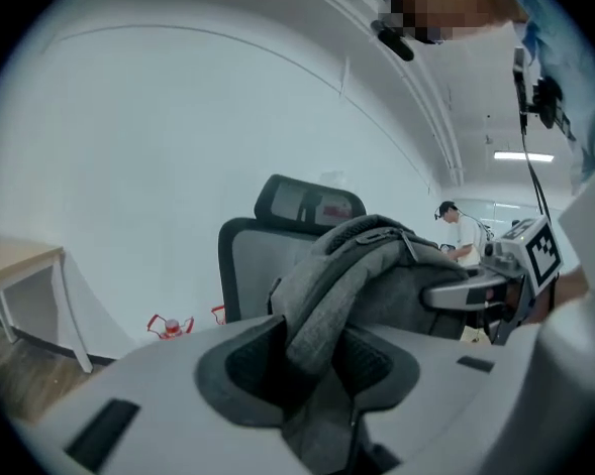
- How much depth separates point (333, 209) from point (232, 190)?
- 8.2 inches.
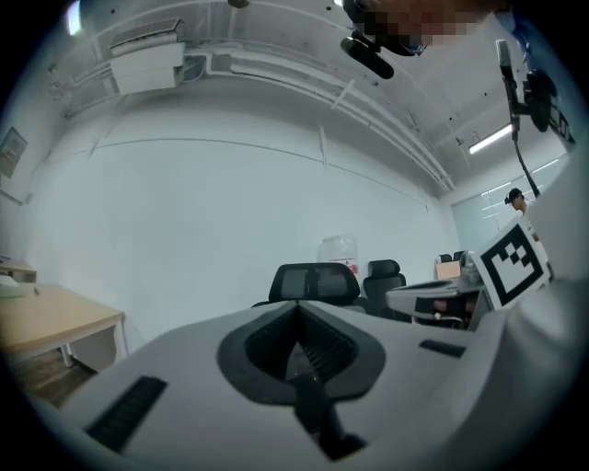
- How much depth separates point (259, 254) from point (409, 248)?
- 23.6 inches.
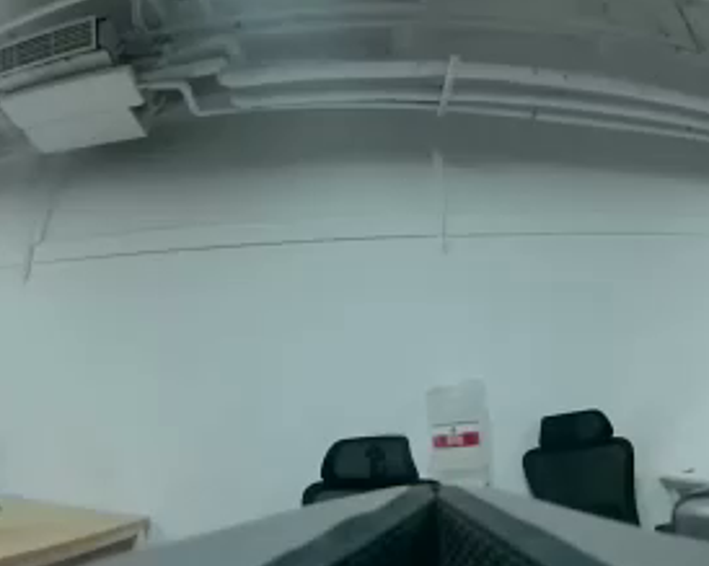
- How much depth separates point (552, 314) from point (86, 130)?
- 13.3 inches.
